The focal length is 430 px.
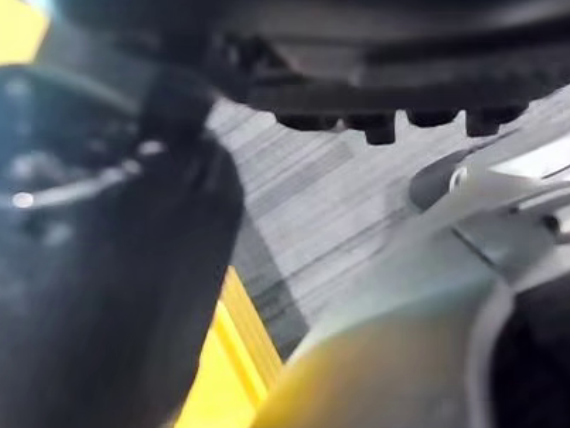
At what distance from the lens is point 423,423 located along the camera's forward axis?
0.220 feet

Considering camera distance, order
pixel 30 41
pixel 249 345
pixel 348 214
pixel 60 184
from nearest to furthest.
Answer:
pixel 60 184, pixel 249 345, pixel 30 41, pixel 348 214

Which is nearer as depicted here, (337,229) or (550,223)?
(550,223)

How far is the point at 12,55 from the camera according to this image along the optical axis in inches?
22.24

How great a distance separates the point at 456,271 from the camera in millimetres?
105

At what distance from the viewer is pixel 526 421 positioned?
0.062 m

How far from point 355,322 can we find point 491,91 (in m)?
0.063

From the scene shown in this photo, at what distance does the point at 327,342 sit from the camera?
10.3 centimetres

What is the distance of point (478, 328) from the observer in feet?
0.262

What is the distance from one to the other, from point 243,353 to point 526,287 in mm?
427

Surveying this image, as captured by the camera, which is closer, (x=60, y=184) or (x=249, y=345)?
(x=60, y=184)

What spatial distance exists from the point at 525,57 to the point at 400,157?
0.586 m

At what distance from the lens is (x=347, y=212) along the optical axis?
0.660m

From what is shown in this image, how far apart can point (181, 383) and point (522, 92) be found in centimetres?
7.5

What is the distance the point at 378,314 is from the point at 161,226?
67 millimetres

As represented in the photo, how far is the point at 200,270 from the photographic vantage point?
0.199ft

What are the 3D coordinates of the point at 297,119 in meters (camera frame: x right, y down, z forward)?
(0.003, -0.022, 0.105)

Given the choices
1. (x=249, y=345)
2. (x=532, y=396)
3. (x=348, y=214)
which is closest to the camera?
(x=532, y=396)

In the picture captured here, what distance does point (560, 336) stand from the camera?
71 millimetres

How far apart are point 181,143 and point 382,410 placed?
0.180 feet

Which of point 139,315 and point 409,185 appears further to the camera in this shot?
point 409,185

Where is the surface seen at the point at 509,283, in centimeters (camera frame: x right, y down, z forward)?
(5.1, 1.6, 9.2)

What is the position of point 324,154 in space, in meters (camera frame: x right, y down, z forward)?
(0.063, -0.090, 0.668)
